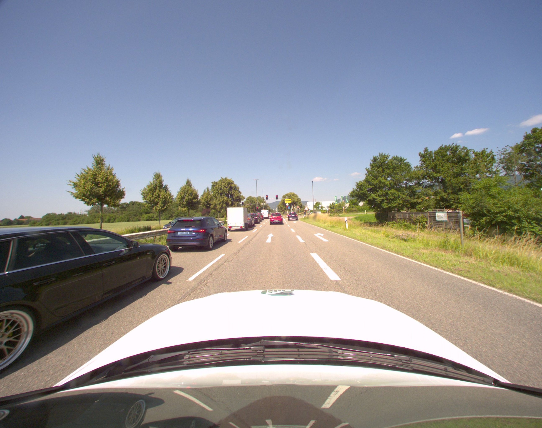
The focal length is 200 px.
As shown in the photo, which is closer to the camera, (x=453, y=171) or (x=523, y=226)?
(x=523, y=226)

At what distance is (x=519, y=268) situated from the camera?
5252mm

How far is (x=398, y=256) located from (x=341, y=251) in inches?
72.5

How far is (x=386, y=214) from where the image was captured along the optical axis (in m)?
26.7

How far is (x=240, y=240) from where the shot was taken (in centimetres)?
1173

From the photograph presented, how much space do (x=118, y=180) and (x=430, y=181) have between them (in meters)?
40.5

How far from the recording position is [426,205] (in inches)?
969

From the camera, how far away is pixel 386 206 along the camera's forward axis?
24343mm

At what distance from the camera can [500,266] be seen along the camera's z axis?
548cm

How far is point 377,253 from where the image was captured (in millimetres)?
7242

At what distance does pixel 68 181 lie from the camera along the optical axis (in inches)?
899

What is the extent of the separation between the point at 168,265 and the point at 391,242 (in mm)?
9137

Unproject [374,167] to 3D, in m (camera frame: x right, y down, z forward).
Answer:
(12.79, -5.81, 26.10)

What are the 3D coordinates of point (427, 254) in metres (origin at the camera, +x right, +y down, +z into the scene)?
(5.13, 1.39, 6.80)

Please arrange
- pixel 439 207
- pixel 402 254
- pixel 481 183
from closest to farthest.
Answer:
pixel 402 254 → pixel 481 183 → pixel 439 207

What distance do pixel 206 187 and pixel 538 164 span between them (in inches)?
2532

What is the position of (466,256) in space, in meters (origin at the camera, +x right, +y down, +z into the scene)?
(6.33, 1.43, 6.71)

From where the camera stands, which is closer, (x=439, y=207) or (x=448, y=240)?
(x=448, y=240)

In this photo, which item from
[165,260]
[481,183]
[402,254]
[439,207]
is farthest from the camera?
[439,207]

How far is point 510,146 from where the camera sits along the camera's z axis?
26064mm

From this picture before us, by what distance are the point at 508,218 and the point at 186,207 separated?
4959 cm

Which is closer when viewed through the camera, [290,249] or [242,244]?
[290,249]

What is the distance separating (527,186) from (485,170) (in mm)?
5933
